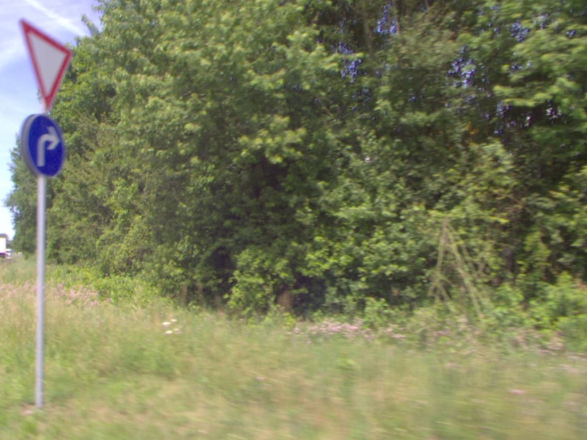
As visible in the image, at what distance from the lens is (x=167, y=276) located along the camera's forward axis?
15209 mm

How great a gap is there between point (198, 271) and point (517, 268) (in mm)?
6755

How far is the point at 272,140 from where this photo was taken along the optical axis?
1062cm

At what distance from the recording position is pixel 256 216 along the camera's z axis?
40.9 feet

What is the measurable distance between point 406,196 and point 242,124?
3693mm

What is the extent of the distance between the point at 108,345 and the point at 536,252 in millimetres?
8924

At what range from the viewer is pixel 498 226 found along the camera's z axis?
11219mm

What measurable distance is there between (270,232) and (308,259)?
1301mm

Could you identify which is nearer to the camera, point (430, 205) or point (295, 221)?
point (430, 205)

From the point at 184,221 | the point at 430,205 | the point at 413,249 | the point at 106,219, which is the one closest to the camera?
the point at 413,249

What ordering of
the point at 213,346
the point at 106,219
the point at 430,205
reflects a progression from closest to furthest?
the point at 213,346 → the point at 430,205 → the point at 106,219

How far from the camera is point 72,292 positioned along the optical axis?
1621cm

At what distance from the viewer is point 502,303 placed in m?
10.6

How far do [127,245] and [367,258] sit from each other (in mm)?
10087

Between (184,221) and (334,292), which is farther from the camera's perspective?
(184,221)

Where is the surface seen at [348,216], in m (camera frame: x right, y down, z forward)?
(1.05, -0.06, 11.42)

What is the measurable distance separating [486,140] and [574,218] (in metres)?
2.25

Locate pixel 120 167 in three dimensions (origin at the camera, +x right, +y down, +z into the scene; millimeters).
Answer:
(-6636, -1979, 20974)

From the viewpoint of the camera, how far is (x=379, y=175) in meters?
12.1

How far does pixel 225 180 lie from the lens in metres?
12.8

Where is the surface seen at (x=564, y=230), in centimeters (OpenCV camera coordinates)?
(520, 22, 1199)

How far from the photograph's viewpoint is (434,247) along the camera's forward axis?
40.0 ft

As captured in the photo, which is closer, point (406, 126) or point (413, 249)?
point (413, 249)
